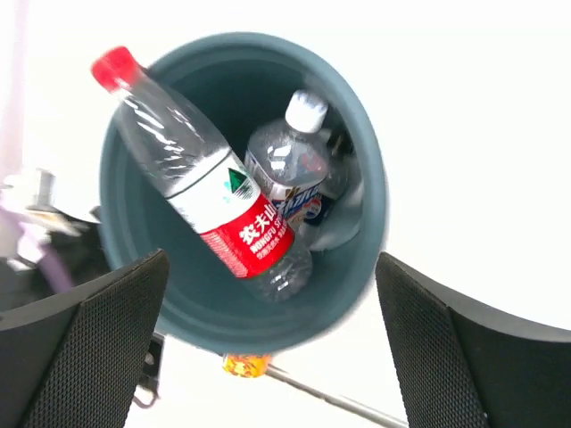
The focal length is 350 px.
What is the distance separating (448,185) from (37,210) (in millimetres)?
435

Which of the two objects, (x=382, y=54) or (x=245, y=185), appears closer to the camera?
(x=245, y=185)

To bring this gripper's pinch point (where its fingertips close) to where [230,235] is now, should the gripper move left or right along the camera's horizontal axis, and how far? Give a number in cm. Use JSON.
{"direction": "left", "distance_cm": 3.5}

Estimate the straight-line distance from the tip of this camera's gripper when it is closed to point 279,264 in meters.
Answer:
0.135

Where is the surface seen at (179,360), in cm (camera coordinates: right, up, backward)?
(-17.6, -23.4, -57.6)

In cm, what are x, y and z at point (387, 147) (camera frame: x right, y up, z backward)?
(12.6, 8.9, -43.1)

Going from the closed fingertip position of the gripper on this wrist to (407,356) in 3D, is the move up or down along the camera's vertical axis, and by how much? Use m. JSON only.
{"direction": "down", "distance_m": 0.028}

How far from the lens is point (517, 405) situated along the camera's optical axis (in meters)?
0.063

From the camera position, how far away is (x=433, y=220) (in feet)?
1.383

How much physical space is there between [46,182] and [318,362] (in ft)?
1.311

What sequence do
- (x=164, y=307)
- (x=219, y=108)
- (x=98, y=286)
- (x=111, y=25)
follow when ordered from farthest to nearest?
(x=111, y=25) → (x=219, y=108) → (x=164, y=307) → (x=98, y=286)

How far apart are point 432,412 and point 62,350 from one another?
0.095 metres

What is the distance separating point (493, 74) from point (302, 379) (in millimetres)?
460

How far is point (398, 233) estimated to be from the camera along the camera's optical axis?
437mm

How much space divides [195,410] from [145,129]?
1.675 feet

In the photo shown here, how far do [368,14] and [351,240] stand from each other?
0.278 meters

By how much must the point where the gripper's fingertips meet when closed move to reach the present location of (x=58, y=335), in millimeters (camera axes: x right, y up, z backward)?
(-46, -10, 71)

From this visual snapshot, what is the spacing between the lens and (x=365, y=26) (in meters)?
0.424

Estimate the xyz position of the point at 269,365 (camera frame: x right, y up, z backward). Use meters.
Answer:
(-0.024, -0.218, -0.521)

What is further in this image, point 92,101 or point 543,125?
point 92,101

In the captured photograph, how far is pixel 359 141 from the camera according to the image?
0.687 ft

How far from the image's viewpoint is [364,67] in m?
0.430

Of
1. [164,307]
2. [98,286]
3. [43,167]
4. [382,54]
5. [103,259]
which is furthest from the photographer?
[43,167]

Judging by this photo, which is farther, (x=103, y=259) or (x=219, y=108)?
(x=103, y=259)

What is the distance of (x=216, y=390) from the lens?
557mm

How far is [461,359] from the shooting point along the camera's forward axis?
0.255 ft

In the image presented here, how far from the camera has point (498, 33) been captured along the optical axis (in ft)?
1.240
